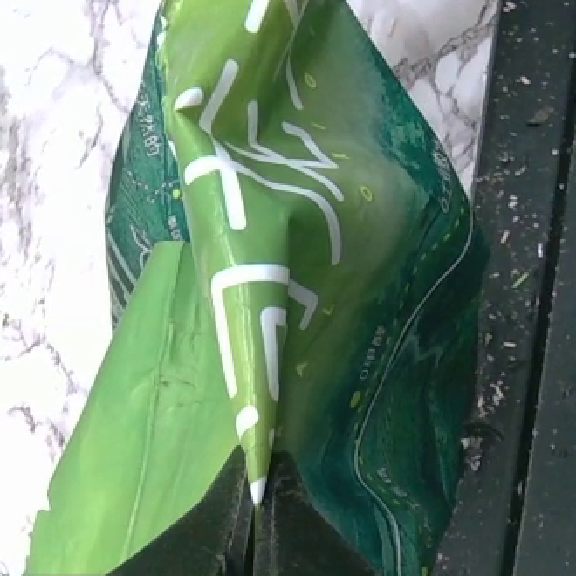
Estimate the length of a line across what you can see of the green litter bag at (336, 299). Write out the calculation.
Physical span ≈ 11.9 cm
Opposite edges: (108, 249), (475, 330)
Span in the image = √((475 - 108)² + (330 - 249)²) = 376 px
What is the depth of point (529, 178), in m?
0.283
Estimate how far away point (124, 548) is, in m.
0.173
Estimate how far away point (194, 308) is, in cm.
17.7
